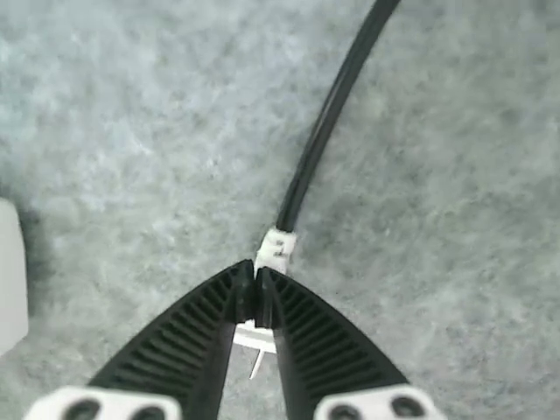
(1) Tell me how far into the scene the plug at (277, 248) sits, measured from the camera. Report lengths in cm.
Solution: It's 13.3 centimeters away.
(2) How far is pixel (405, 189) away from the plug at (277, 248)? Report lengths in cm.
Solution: Close to 4.5 centimeters.
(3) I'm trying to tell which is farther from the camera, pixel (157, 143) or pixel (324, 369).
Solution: Pixel (157, 143) is the more distant one.
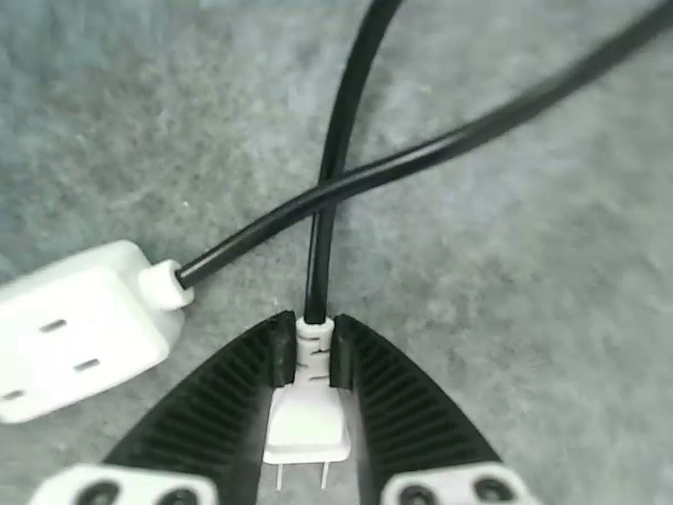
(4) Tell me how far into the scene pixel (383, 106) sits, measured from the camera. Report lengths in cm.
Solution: It's 11.3 centimeters away.
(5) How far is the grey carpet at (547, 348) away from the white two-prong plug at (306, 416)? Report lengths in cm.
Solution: Close to 7.4 centimeters.
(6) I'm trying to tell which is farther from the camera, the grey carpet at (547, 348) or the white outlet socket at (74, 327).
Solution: The grey carpet is the more distant one.
